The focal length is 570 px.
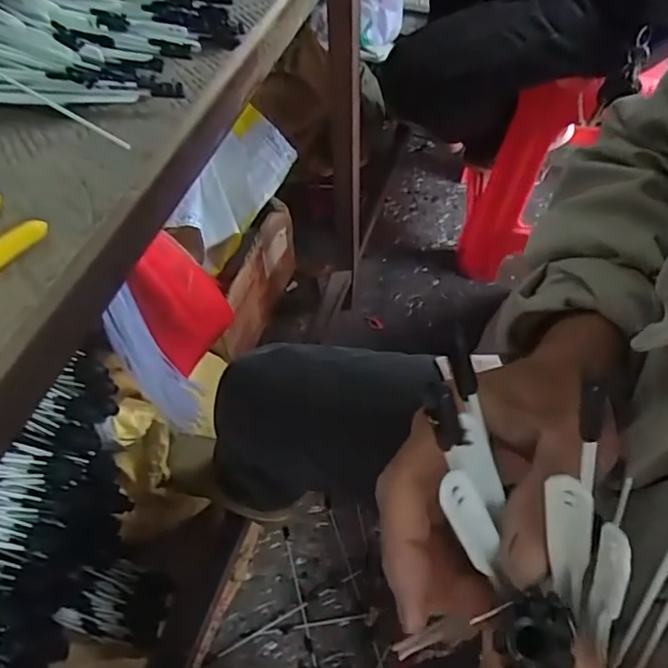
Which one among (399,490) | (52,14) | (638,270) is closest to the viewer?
(399,490)

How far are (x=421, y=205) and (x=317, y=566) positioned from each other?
970mm

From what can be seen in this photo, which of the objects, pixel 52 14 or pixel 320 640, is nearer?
pixel 52 14

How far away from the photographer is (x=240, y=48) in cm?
43.7

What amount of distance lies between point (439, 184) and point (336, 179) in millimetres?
286

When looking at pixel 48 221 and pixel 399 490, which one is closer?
pixel 399 490

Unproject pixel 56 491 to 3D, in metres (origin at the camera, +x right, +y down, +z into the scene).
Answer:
(-0.306, 0.173, 0.631)

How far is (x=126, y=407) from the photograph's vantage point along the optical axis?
2.515 ft

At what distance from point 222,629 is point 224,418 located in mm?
602

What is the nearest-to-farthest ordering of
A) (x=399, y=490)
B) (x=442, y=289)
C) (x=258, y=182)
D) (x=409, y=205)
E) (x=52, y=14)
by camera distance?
(x=399, y=490) → (x=52, y=14) → (x=258, y=182) → (x=442, y=289) → (x=409, y=205)

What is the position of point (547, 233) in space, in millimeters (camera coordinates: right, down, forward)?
(119, -56, 320)

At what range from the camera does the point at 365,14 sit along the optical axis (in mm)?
1695

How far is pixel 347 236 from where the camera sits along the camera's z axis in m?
1.545

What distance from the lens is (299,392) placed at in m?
0.479

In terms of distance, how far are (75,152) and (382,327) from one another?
0.961 metres

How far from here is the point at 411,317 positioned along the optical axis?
4.245 feet

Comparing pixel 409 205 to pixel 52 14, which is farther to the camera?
pixel 409 205

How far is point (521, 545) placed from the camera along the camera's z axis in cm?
17.6

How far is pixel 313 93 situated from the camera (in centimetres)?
144.1

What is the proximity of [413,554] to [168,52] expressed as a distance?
0.361 meters

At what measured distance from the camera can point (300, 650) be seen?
903 mm

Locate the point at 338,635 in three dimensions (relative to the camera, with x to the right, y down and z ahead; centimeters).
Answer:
(0.7, 48.0, 91.2)

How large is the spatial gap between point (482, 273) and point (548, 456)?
1216mm
